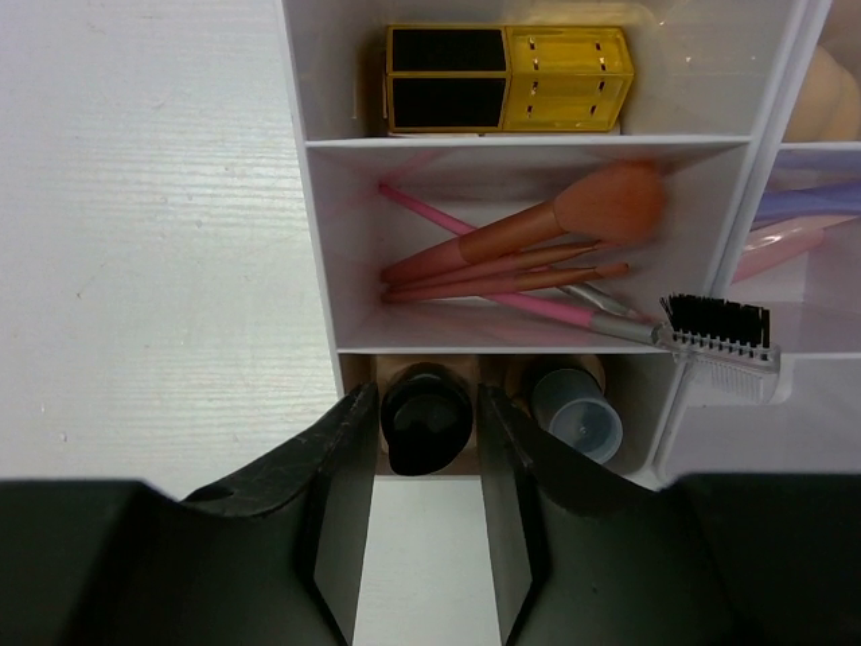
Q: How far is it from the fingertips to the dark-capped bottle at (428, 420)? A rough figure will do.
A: Approximately 2 cm
